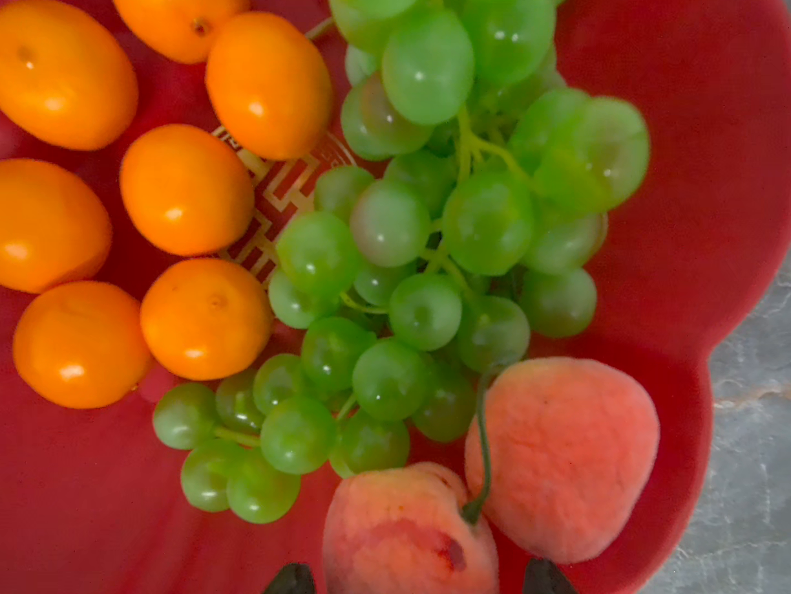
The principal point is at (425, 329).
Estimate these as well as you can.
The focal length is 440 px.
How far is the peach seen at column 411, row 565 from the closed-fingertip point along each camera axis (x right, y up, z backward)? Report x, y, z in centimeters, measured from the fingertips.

(0.0, 0.8, 0.9)

